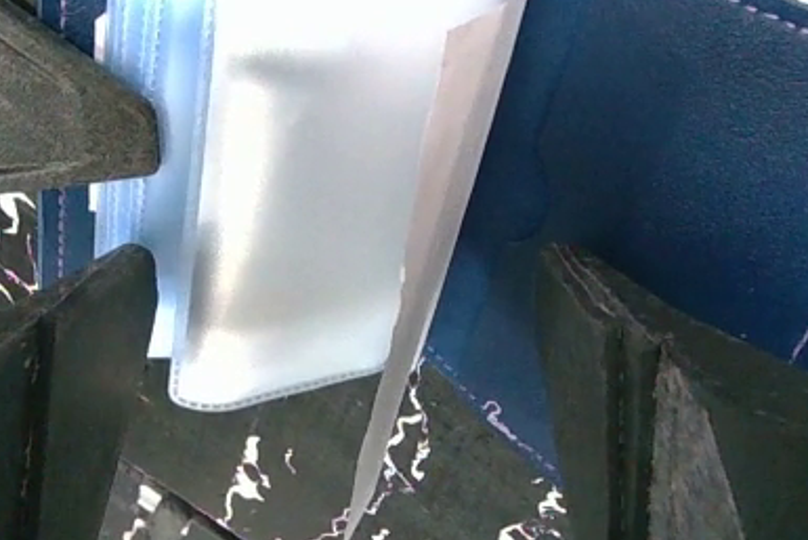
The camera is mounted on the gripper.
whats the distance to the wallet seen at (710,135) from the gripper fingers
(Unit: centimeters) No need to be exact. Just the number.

7

